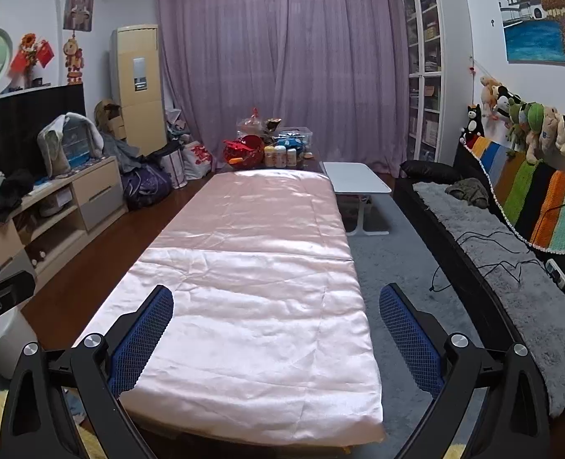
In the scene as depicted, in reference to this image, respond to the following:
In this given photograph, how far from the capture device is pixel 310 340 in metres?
0.389

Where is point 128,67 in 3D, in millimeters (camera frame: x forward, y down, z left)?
(1645, -1446, 1376)

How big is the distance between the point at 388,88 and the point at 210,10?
195.5 centimetres

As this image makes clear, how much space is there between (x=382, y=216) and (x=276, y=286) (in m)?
1.297

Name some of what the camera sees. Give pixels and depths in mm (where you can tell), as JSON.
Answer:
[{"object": "grey throw", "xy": [524, 277]}, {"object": "small white table", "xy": [355, 179], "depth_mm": 1457}]

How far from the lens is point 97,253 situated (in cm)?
129.6

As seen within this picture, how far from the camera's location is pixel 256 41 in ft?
6.452

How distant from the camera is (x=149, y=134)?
2.035 meters

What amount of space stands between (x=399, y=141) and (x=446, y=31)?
125.2cm

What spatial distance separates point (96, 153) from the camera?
145.5 cm

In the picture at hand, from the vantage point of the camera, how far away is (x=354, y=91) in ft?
6.997

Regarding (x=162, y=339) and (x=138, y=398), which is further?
(x=162, y=339)

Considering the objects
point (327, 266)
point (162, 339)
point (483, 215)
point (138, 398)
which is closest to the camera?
point (138, 398)

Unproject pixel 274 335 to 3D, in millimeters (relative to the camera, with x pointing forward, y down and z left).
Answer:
(403, 177, 12)

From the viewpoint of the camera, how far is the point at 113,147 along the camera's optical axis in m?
1.680

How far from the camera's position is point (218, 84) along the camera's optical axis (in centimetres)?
221.5

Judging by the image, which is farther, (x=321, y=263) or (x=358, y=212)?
(x=358, y=212)

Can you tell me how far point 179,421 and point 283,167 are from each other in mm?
1168
